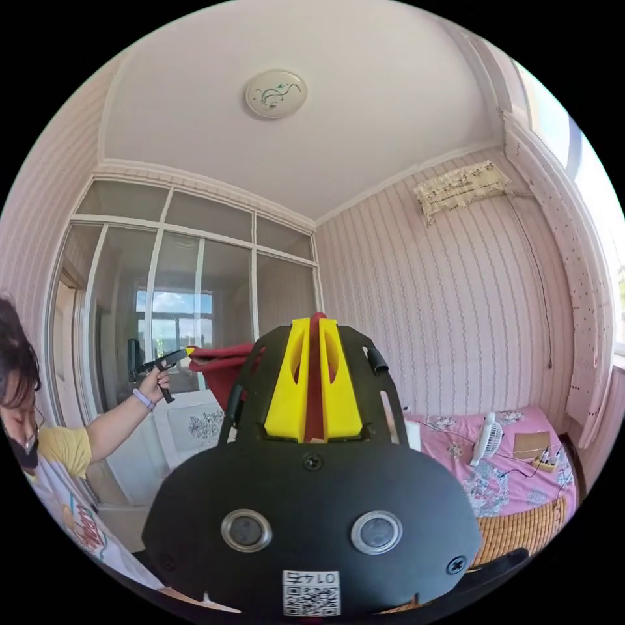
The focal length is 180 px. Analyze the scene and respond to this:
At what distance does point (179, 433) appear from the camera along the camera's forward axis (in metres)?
0.943

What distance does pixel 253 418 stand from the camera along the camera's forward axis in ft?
0.197

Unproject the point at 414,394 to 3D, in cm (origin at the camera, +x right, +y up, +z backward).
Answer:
(98.9, -74.4, -152.1)

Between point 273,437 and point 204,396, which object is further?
point 204,396

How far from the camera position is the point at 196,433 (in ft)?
3.354

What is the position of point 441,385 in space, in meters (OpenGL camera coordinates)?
(1.155, -0.607, -1.335)

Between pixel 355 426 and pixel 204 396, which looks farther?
pixel 204 396

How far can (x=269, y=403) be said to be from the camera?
6.6 cm

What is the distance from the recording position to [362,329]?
197.6 cm

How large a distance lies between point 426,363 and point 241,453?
5.948ft

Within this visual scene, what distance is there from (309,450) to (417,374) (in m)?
1.837

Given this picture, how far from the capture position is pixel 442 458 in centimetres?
70.6

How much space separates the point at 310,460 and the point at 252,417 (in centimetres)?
2.7

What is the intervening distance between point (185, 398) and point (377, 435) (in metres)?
1.487

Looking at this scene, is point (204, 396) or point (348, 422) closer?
point (348, 422)

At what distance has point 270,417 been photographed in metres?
0.061

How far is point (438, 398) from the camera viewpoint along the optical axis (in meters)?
1.339

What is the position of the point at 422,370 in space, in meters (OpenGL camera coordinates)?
(1.021, -0.495, -1.480)

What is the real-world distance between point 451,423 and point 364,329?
126.6 cm

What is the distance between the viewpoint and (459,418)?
3.362 feet

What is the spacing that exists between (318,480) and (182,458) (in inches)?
65.27
